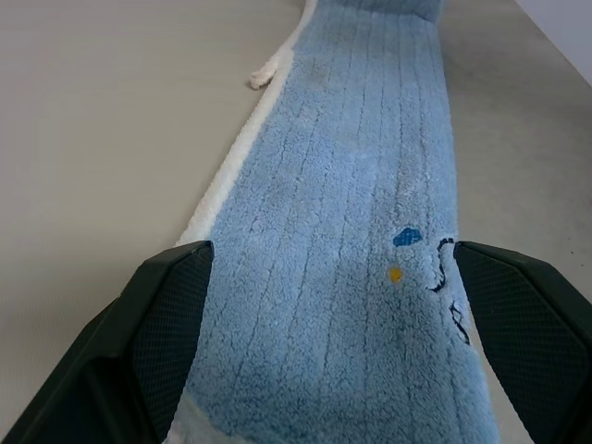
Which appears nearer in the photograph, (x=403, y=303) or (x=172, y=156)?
(x=403, y=303)

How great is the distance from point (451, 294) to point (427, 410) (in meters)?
0.037

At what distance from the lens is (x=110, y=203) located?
0.149 metres

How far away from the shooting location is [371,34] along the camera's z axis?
9.93 inches

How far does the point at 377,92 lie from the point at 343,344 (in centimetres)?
15.2

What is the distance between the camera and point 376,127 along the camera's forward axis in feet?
0.598

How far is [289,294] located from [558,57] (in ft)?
0.978

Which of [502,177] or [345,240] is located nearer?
[345,240]

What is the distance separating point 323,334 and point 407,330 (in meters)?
0.026

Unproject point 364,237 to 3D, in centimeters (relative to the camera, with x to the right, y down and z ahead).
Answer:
(2.5, 0.5, 13.3)

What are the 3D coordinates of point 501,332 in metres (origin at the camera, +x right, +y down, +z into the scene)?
(0.046, 0.024, 0.080)

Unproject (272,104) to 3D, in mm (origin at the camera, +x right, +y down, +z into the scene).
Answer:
(-12, -61, 186)

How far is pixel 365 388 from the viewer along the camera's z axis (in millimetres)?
98

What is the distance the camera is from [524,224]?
6.38 inches

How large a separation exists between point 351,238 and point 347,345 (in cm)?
4.1

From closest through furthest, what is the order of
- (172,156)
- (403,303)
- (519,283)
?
1. (519,283)
2. (403,303)
3. (172,156)

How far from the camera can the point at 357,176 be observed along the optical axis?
15.5cm

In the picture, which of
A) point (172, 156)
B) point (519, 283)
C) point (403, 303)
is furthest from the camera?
point (172, 156)

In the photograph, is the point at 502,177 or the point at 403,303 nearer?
the point at 403,303

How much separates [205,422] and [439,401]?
0.061 meters

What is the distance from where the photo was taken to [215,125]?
184mm

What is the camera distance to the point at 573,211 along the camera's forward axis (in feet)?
0.564

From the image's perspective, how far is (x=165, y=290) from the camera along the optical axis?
7.0 cm
